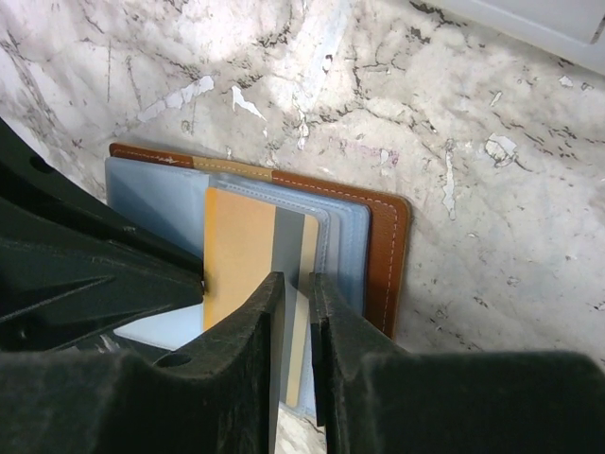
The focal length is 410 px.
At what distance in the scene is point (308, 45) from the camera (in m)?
0.136

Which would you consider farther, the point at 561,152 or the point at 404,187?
the point at 404,187

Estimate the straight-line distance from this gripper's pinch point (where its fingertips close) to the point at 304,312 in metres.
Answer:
0.017

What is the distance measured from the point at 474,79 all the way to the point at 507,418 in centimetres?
9.8

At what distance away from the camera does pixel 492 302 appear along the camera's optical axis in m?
0.121

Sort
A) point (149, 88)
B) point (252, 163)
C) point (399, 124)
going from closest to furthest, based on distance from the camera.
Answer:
point (399, 124) < point (252, 163) < point (149, 88)

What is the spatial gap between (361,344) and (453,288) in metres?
0.059

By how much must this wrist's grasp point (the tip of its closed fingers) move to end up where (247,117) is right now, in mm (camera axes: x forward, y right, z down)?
(14, -21, -63)

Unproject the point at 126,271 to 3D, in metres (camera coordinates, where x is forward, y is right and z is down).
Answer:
(0.164, -0.069, 0.018)

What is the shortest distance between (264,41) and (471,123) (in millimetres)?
80

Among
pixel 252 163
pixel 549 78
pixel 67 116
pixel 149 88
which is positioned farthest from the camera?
pixel 67 116

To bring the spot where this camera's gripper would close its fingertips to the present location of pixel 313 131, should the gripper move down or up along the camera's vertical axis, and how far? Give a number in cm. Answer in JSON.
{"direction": "up", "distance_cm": 5.3}

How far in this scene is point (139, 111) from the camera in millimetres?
210

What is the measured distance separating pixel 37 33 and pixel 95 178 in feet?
0.306

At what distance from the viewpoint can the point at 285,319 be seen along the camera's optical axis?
0.165 m

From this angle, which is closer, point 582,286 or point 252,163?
point 582,286

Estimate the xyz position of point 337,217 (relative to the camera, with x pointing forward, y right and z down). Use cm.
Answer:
(13.9, 1.2, -0.3)

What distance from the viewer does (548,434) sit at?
0.096 ft

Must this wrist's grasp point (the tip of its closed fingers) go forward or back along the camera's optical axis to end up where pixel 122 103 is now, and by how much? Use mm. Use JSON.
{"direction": "forward", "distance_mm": 68}

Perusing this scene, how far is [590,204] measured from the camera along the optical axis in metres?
0.098

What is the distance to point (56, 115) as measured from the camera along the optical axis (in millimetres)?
272

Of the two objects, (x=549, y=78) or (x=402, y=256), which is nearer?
(x=549, y=78)

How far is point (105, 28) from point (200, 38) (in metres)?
0.074

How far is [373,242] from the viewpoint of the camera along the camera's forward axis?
0.137 meters

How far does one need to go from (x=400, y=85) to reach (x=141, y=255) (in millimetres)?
118

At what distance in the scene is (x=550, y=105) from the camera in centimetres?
9.7

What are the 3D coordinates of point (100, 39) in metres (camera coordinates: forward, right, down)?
(0.213, -0.103, -0.096)
